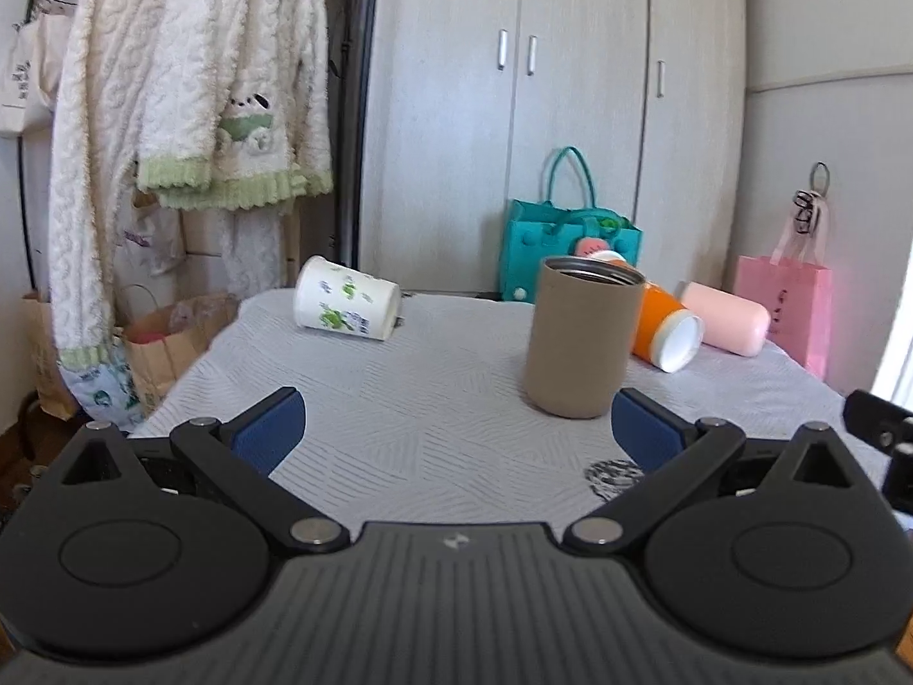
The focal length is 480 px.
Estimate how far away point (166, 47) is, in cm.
56.8
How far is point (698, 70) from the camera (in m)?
1.103
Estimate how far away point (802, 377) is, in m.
0.404
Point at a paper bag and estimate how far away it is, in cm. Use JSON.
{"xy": [174, 337], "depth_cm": 90.4}
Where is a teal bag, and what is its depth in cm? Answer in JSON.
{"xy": [538, 229], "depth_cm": 96.3}
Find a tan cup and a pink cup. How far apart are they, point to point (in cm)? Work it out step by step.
Tan cup: at (588, 302), depth ≈ 29.6 cm
Pink cup: at (734, 322), depth ≈ 44.6 cm
Difference across the image ≈ 21.5 cm
Depth difference = 44.6 - 29.6 = 15.0 cm
Total distance = √(difference across the image² + depth difference²) = √(21.5² + 15.0²) = 26.2 cm
